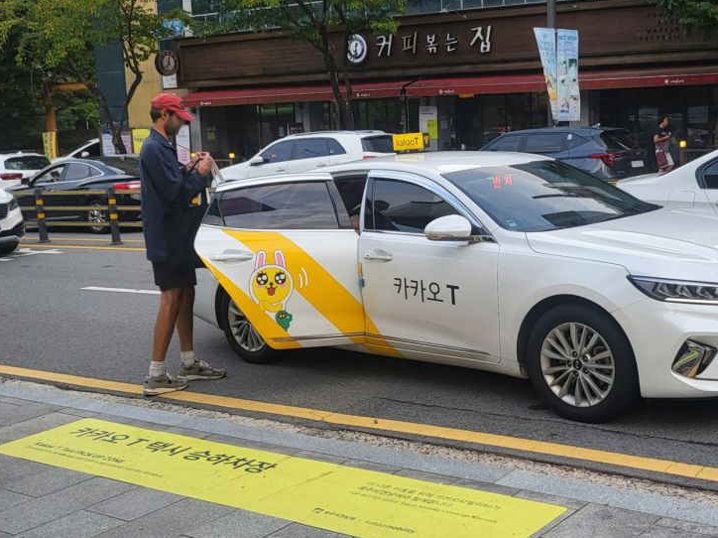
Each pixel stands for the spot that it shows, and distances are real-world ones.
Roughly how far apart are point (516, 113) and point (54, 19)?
46.9 ft

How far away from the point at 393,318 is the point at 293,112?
2701cm

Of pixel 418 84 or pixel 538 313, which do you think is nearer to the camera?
pixel 538 313

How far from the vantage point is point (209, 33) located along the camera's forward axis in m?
29.5

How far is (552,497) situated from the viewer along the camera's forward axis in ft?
15.5

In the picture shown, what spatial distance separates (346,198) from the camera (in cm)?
720

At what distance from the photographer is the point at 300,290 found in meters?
6.91

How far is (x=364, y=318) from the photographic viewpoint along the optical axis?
6831 mm

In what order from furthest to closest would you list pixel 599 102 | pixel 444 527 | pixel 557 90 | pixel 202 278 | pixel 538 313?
pixel 599 102
pixel 557 90
pixel 202 278
pixel 538 313
pixel 444 527

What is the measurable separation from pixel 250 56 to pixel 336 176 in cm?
2612

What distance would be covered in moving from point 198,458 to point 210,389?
1.63 m

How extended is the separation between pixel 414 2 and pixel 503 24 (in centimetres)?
300

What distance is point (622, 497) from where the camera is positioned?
466 centimetres

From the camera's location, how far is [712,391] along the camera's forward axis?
5.35 m

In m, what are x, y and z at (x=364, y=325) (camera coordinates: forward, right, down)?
(6.85, 0.04, 0.39)

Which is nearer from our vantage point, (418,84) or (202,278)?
(202,278)

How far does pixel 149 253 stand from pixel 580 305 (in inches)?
119

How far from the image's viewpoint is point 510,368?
20.2 feet

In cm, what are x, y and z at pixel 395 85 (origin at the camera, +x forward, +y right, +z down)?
(2928, 107, -543)

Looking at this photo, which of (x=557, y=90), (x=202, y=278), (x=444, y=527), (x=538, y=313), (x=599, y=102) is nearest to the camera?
(x=444, y=527)

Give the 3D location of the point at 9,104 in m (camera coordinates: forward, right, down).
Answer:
(44.94, -15.94, -7.48)

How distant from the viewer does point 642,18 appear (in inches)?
1010

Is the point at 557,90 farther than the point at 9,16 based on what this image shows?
No
